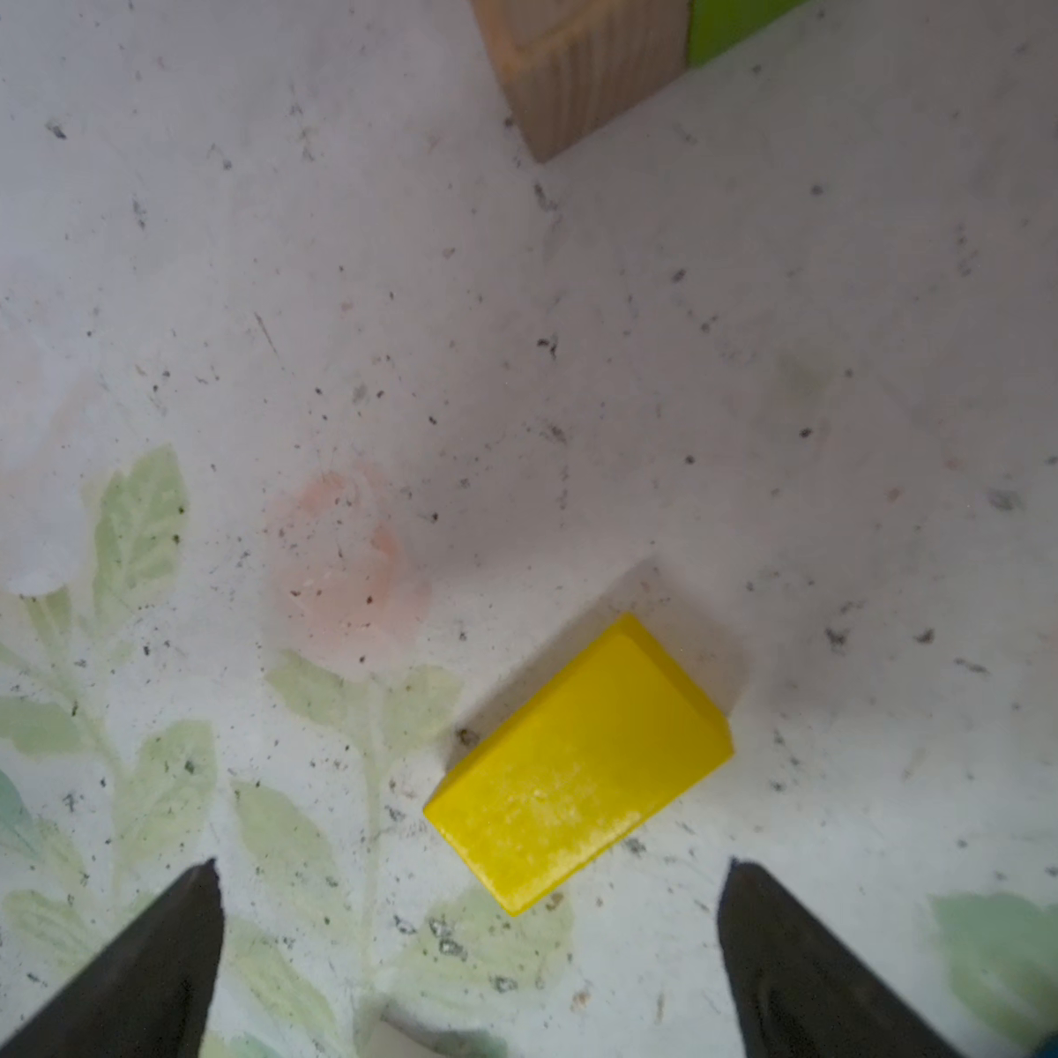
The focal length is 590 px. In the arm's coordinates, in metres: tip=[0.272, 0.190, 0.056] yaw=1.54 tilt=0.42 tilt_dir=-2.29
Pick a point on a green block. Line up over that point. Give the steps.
Green block: at (709, 34)
Spot straight below the gripper: (513, 789)
Error right in the image ~ 0.029 m
Error up in the image ~ 0.127 m
Image right, in the arm's axes = (cos(yaw), sin(yaw)) = (cos(1.54), sin(1.54)) = (0.031, 1.000)
Image up, in the arm's axes = (-sin(yaw), cos(yaw)) = (-1.000, 0.031)
Move = error right * image right + error up * image up = 0.029 * (0.031, 1.000) + 0.127 * (-1.000, 0.031) = (-0.126, 0.033) m
Target = tip + move = (0.272, 0.190) + (-0.126, 0.033) = (0.146, 0.223) m
Distance to move = sqrt((-0.126)**2 + 0.033**2) = 0.130 m
Lined up already (within 0.02 m)? 0.130 >= 0.02, so no
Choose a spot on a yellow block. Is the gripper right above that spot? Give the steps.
Yellow block: at (621, 733)
Spot straight below the gripper: (513, 789)
Error right in the image ~ 0.022 m
Error up in the image ~ 0.015 m
Image right, in the arm's axes = (cos(yaw), sin(yaw)) = (cos(1.54), sin(1.54)) = (0.031, 1.000)
Image up, in the arm's axes = (-sin(yaw), cos(yaw)) = (-1.000, 0.031)
Move = error right * image right + error up * image up = 0.022 * (0.031, 1.000) + 0.015 * (-1.000, 0.031) = (-0.014, 0.022) m
Target = tip + move = (0.272, 0.190) + (-0.014, 0.022) = (0.258, 0.212) m
Distance to move = sqrt((-0.014)**2 + 0.022**2) = 0.026 m
Lined up (within 0.02 m)? 0.026 >= 0.02, so no
